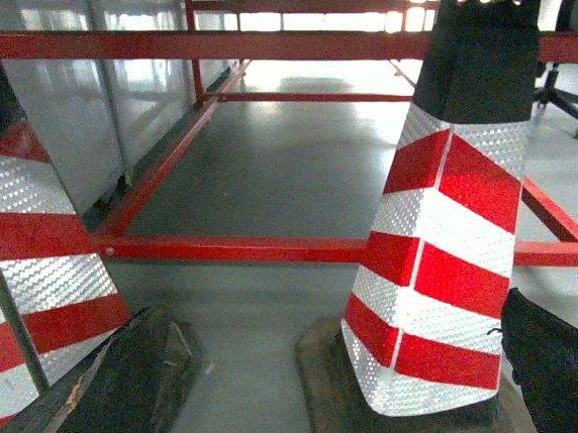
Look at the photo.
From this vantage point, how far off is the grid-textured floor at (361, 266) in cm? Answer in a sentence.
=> I don't see any grid-textured floor in this image.
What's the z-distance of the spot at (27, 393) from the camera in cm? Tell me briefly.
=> Close to 51 cm.
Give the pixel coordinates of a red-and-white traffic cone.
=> (440, 228)
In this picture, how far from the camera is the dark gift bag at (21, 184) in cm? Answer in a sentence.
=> I can't see the dark gift bag here.
